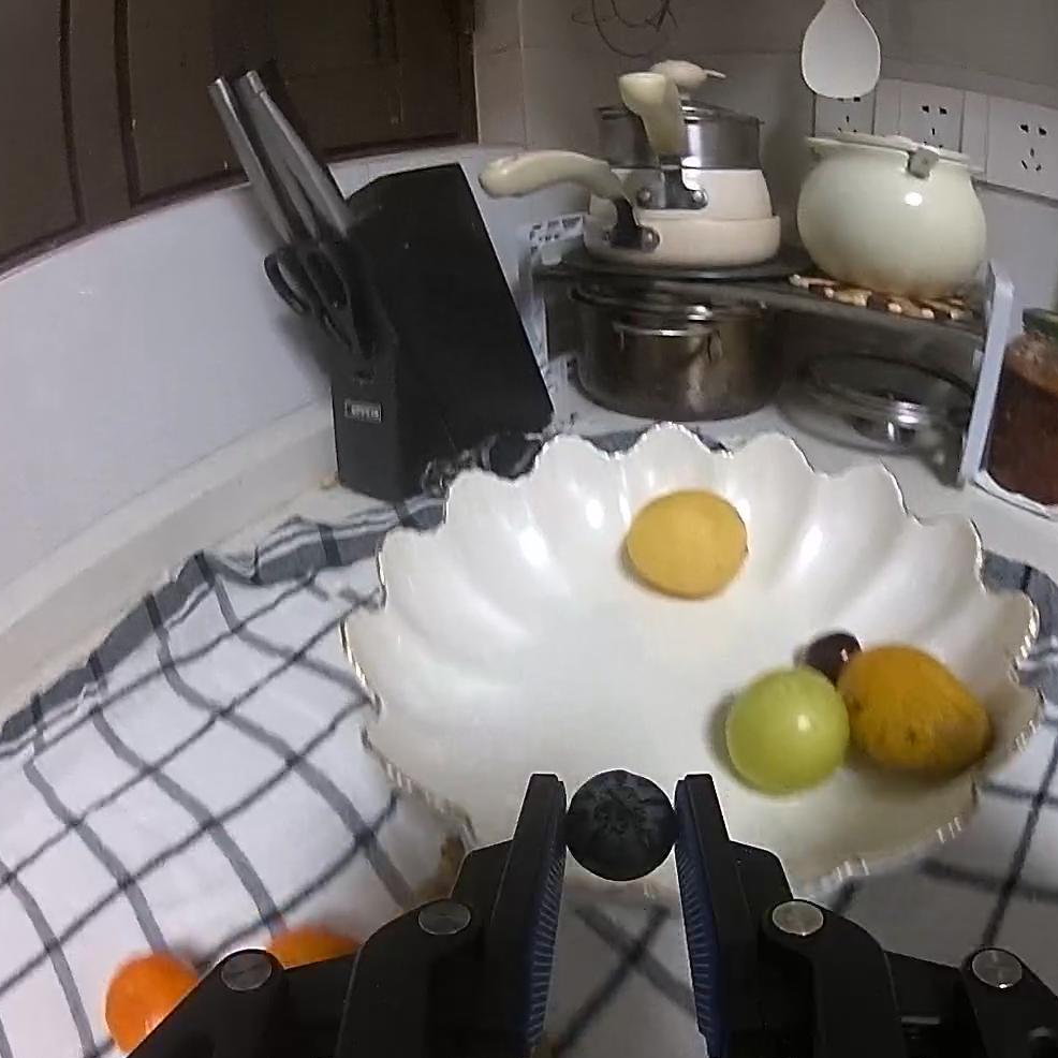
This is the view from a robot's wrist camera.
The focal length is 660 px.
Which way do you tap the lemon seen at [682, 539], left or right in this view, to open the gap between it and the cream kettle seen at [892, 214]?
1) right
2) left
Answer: 2) left
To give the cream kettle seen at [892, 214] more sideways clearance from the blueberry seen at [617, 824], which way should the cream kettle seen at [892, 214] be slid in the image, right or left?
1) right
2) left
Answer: 1) right
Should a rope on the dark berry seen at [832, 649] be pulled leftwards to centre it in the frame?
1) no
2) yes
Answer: 2) yes
